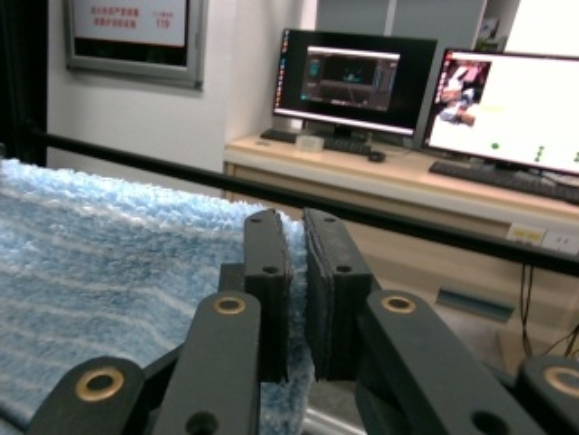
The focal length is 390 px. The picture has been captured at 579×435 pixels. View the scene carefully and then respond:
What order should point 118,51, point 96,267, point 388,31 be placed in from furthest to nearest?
point 388,31 → point 118,51 → point 96,267

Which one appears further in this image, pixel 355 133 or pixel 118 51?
pixel 355 133

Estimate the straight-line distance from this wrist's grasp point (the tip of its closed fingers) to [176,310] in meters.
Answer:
0.047

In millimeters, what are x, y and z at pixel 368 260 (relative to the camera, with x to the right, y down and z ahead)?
(269, 147, 1393)

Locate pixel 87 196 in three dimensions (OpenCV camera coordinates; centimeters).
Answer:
(-6.8, -0.7, 12.7)

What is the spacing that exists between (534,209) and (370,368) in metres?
1.281

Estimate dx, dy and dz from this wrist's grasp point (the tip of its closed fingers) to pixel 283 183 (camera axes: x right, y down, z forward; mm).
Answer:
(-23, -122, 1254)

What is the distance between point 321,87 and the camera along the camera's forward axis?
165.3cm

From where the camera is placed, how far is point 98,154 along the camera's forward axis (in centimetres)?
123.4

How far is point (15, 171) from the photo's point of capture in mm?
134

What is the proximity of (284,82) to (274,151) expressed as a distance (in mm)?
466

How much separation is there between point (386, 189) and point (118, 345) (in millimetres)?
1177

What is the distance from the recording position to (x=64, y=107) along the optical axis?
1.576 metres

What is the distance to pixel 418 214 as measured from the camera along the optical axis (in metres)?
1.251

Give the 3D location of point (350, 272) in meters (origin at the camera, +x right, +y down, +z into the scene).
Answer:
(0.012, 0.011, 0.078)

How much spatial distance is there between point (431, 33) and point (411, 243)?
88.5 cm

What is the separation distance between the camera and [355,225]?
4.503ft

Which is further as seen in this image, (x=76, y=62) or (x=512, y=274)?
(x=76, y=62)

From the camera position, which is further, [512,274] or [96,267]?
[512,274]

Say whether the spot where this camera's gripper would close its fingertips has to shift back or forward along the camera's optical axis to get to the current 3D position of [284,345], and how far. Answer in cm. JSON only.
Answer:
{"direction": "back", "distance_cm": 3.2}

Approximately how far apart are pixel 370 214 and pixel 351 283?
0.920 meters

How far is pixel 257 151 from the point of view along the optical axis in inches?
54.25

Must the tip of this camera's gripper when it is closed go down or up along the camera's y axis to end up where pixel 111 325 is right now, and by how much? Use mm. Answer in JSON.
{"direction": "down", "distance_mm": 33}

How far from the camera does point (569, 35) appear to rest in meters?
2.990

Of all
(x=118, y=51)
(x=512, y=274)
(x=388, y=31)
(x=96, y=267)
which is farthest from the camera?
(x=388, y=31)

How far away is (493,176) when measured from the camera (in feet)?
4.483

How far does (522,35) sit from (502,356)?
2.514m
